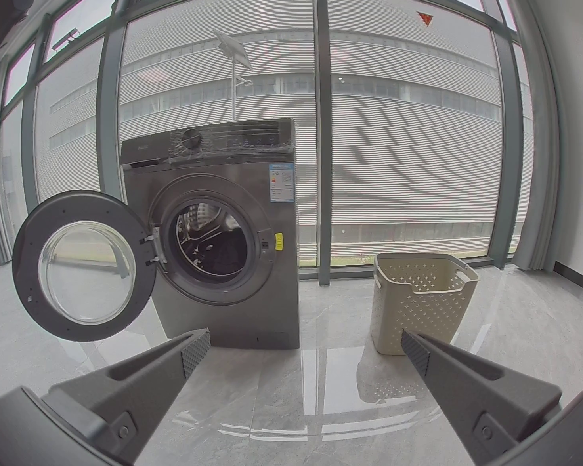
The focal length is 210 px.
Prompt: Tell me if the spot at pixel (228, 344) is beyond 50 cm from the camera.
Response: yes

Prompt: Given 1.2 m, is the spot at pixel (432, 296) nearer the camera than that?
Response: yes

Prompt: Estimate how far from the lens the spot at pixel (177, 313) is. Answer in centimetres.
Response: around 72.2 cm

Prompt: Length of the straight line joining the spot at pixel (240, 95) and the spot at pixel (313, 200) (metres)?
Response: around 0.770 m

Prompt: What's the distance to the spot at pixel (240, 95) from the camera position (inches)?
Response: around 41.9 in

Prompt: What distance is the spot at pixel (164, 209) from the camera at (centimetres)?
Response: around 60.5 cm

